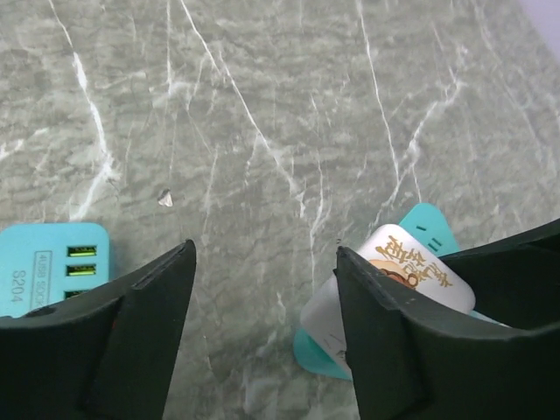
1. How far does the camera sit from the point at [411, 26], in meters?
0.408
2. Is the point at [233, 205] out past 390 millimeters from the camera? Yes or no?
No.
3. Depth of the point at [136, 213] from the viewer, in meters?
0.214
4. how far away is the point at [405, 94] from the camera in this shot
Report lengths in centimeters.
35.3
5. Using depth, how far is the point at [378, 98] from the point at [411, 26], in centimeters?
14.6
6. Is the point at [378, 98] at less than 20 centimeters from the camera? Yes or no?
No.
